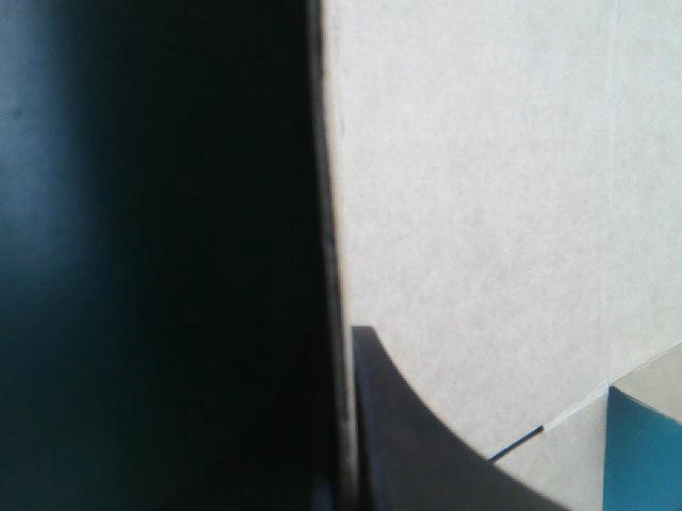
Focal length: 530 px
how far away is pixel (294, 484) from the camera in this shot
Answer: Roughly 0.063 m.
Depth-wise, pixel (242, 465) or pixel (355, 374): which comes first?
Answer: Pixel (242, 465) is closer.
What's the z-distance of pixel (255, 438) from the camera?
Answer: Depth: 0.076 m.
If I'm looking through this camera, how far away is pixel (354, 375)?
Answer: I'd estimate 0.094 m.
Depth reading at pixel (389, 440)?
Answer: 0.074 m from the camera.
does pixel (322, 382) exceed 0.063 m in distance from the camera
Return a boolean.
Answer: True
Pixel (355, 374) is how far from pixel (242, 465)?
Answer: My estimate is 0.030 m.
